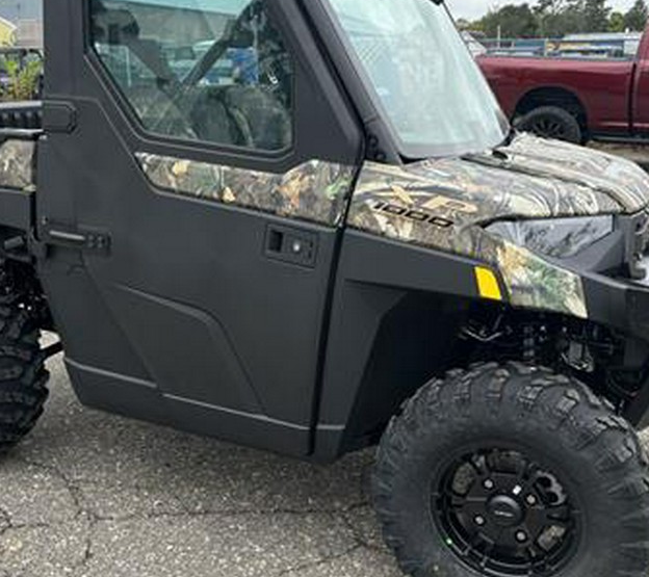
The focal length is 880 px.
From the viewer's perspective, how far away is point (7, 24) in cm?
3376

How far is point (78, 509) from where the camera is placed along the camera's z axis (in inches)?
131

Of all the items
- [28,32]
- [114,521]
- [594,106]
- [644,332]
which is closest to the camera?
[644,332]

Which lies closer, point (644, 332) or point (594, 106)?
point (644, 332)

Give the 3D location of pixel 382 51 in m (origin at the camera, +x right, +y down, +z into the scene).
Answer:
(0.19, -0.79, 2.91)

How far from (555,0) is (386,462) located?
5972 cm

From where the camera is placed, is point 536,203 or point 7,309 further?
point 7,309

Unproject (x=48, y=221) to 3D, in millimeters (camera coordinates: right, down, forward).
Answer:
(-999, -241, 3116)

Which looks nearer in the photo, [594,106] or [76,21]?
[76,21]

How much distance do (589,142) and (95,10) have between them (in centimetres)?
1110

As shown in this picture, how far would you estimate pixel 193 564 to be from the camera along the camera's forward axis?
302 cm

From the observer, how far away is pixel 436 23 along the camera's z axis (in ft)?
11.2

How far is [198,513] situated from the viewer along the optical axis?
333cm

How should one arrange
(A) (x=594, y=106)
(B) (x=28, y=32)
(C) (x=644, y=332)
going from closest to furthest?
(C) (x=644, y=332)
(A) (x=594, y=106)
(B) (x=28, y=32)

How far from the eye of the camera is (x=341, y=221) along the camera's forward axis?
2662mm

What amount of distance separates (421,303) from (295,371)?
0.46 meters

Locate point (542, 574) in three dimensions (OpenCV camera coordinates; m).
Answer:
(0.66, 0.86, 2.73)

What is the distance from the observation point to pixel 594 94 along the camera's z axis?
1133cm

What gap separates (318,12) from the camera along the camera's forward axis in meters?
2.61

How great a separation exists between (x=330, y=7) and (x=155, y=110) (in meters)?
0.68

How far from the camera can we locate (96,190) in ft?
9.81

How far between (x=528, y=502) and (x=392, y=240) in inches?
34.7

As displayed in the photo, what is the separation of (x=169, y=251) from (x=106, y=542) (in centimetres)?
109
